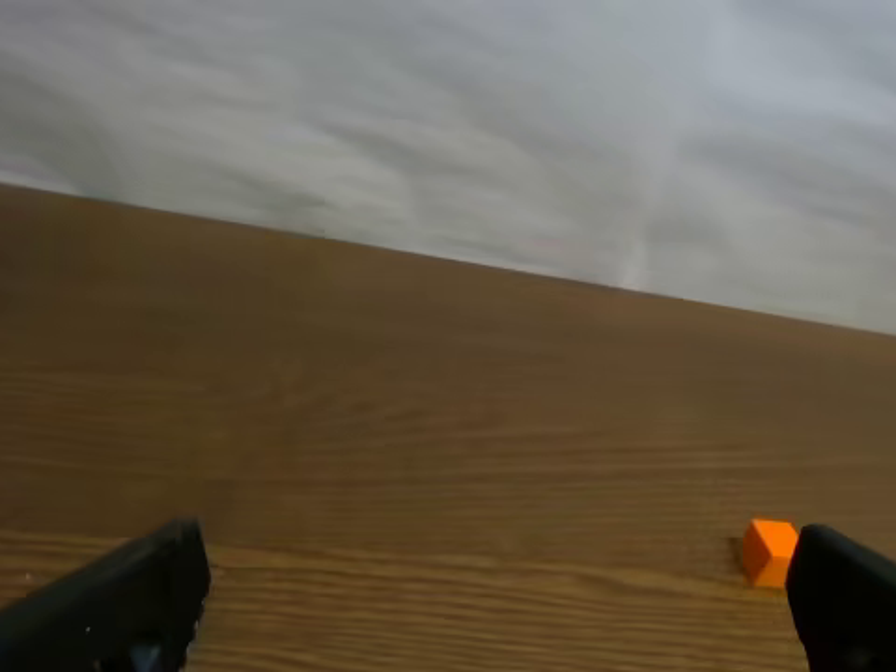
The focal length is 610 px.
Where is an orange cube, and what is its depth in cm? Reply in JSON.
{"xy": [771, 538], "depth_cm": 34.2}
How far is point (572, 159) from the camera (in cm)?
60.9
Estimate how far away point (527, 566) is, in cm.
32.0
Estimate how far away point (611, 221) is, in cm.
64.7
